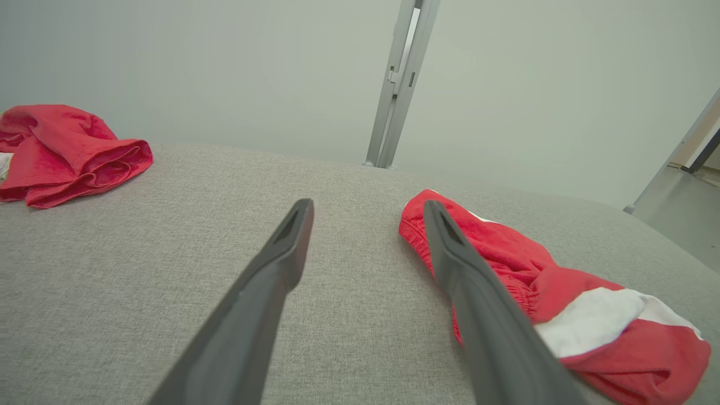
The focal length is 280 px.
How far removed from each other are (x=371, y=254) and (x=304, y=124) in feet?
1.755

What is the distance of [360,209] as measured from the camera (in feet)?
1.115

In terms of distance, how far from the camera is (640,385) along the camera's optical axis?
18.8 cm

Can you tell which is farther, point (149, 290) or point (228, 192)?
point (228, 192)

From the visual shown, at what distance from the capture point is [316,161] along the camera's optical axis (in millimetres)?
458

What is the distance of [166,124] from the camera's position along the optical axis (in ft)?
2.273

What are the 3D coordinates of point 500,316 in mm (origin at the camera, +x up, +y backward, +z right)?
(-29, -62, 32)

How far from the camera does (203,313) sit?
7.72 inches

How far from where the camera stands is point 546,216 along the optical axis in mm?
435

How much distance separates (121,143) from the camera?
306mm

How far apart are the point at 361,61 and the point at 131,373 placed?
0.673 metres

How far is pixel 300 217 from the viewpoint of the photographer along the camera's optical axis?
93 mm

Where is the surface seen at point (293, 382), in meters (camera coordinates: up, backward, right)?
(-0.122, -0.173, -0.042)

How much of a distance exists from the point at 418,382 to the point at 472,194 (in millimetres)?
332

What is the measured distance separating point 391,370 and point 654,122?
112.7cm

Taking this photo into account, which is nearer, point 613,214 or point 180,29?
point 613,214

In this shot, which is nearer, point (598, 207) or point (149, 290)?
point (149, 290)
